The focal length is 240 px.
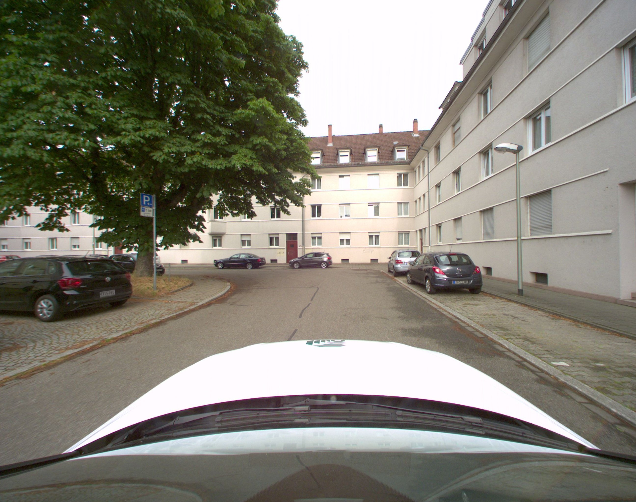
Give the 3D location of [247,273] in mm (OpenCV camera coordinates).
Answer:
(-5354, 1686, 16931)

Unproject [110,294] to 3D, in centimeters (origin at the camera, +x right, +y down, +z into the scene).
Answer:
(-541, 114, 606)

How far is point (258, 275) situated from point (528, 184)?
14.0m

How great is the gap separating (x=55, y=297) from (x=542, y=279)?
1432 cm

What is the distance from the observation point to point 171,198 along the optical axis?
11.1m

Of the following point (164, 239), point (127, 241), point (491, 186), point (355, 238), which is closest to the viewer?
point (127, 241)

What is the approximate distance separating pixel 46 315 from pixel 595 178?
14214mm

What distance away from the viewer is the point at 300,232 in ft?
84.1

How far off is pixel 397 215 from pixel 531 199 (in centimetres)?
1597

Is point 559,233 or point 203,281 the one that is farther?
point 203,281

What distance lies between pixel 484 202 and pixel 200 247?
26.6 m

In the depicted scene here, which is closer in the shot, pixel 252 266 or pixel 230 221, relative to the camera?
pixel 252 266

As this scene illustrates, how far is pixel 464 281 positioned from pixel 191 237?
37.8ft

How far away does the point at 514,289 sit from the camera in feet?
26.5

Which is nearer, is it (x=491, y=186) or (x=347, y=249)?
(x=491, y=186)

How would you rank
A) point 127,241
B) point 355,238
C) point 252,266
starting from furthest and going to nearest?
point 355,238, point 252,266, point 127,241

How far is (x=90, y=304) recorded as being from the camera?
5.72 metres

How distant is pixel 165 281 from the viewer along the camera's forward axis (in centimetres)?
985

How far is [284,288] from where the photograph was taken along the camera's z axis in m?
9.88

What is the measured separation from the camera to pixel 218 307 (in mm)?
6914

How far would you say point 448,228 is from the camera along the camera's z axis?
1603 cm

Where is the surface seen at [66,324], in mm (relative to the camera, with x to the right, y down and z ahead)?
(-5674, 1630, 5271)

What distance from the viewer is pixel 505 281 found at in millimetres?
10223
